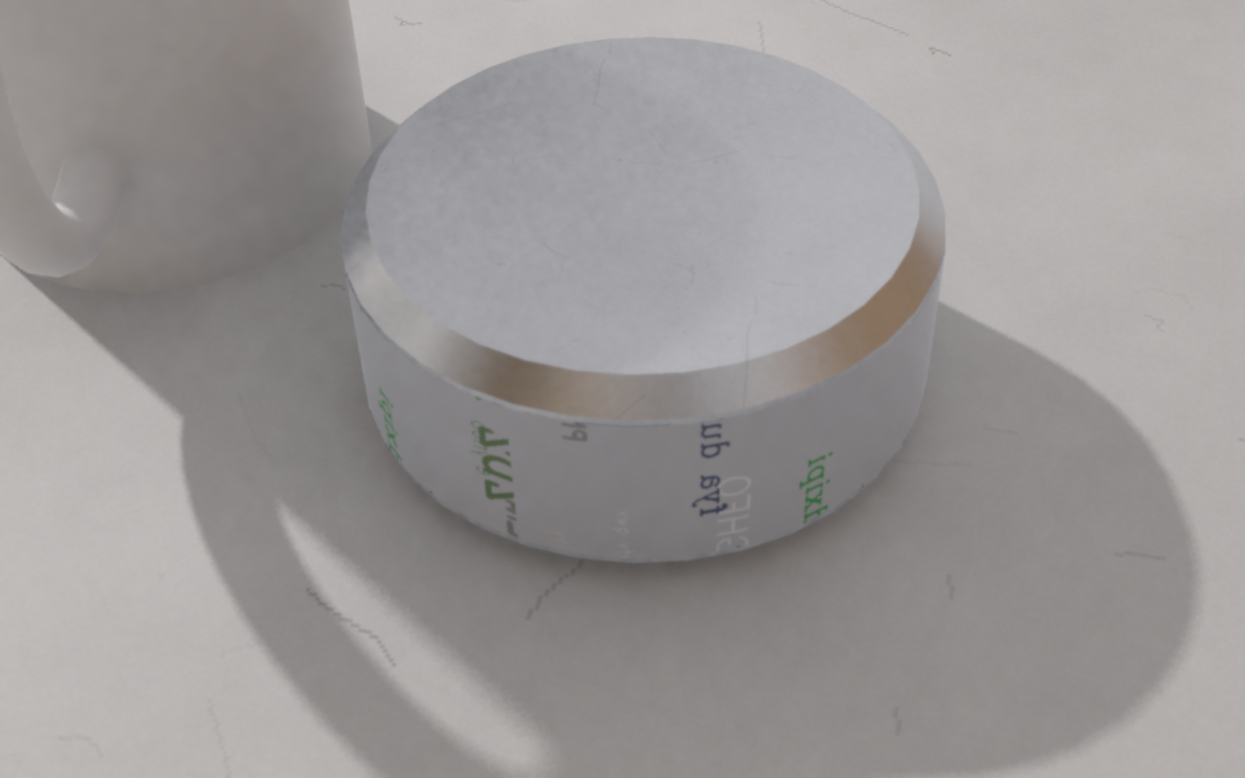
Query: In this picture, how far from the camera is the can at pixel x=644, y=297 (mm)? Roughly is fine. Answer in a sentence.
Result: I'd say 216 mm.
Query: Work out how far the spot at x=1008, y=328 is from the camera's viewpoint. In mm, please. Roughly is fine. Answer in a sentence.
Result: I'd say 262 mm.
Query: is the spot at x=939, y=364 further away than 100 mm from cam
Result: Yes.
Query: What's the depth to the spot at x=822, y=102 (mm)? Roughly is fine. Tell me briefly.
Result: Maybe 246 mm.
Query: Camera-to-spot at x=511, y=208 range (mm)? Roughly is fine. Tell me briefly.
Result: About 230 mm from the camera.
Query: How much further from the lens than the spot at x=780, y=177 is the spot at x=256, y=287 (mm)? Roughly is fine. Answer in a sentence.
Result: The spot at x=256, y=287 is 40 mm farther back.
